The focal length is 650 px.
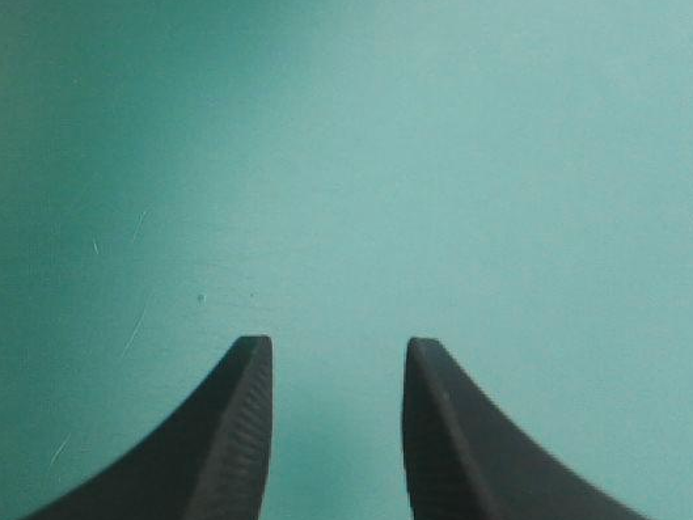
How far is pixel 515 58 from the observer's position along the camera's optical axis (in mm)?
450

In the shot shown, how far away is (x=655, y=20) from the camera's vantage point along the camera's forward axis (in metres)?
0.461

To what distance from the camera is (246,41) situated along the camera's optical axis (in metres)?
0.444

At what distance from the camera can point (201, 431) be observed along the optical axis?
8.6 cm

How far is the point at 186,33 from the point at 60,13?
8.9cm

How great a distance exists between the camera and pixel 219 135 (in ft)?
1.400

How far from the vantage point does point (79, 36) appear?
43.8 centimetres

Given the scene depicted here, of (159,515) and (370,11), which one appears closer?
(159,515)

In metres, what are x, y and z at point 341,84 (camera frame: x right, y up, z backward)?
(-0.004, 0.121, -0.440)

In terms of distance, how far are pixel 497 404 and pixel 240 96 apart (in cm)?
25.7

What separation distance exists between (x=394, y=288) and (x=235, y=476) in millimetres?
324

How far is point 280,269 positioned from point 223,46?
165mm

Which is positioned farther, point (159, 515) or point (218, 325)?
point (218, 325)

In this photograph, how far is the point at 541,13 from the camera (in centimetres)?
45.9

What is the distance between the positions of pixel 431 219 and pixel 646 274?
5.44 inches

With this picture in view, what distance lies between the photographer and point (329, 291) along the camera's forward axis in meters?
0.406

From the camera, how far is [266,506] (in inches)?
14.81

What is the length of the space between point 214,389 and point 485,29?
41.9 cm

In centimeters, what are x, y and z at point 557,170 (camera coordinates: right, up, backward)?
(14.0, 5.9, -43.1)

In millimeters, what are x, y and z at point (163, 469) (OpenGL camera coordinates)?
(-21, -24, -77)

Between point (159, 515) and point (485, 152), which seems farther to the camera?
point (485, 152)
